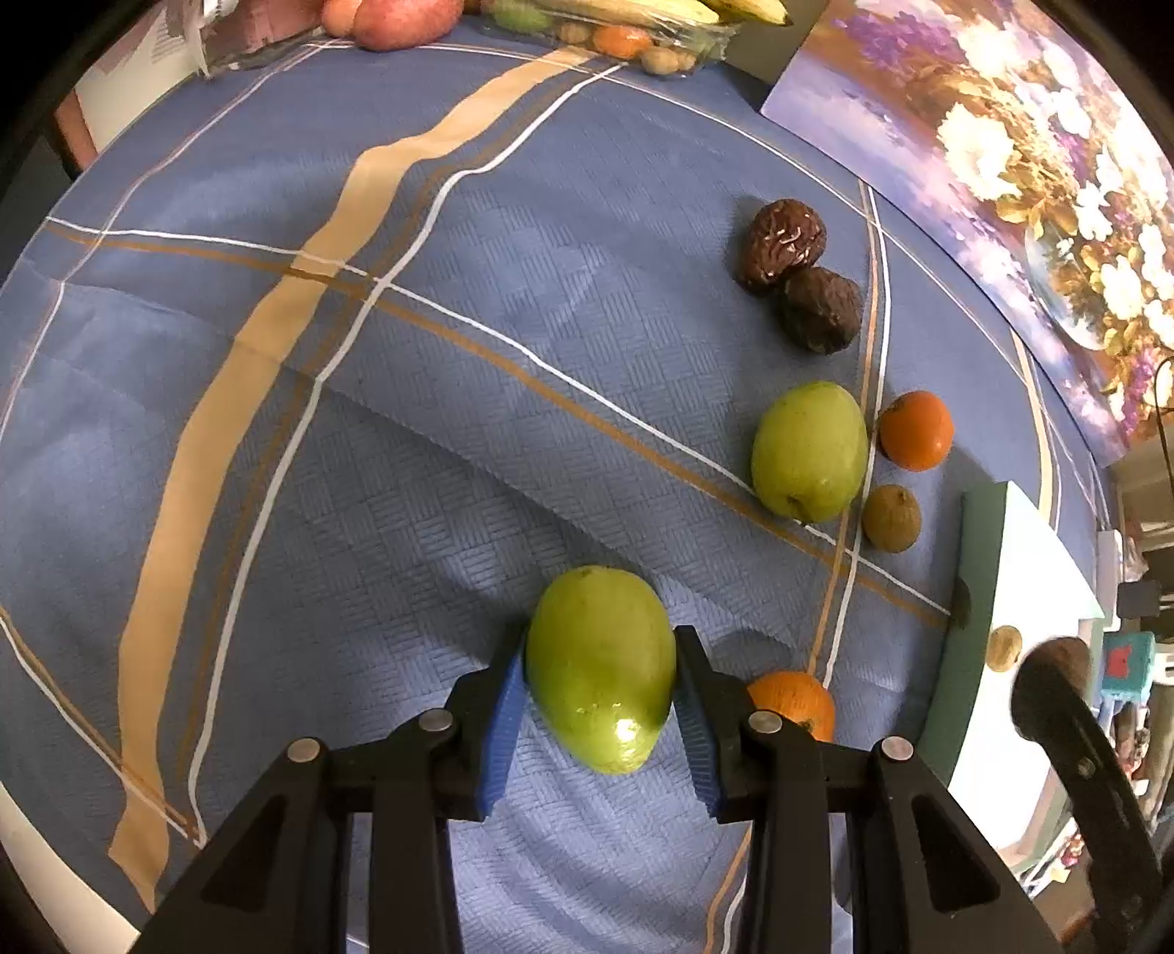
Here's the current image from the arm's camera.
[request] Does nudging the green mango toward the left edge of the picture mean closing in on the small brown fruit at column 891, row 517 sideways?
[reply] no
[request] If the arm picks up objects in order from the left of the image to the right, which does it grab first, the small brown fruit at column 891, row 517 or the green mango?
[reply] the green mango
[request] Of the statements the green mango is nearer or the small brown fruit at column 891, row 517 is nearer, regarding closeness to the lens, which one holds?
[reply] the green mango is nearer
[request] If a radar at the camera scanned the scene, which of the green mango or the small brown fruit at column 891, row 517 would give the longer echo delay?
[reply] the small brown fruit
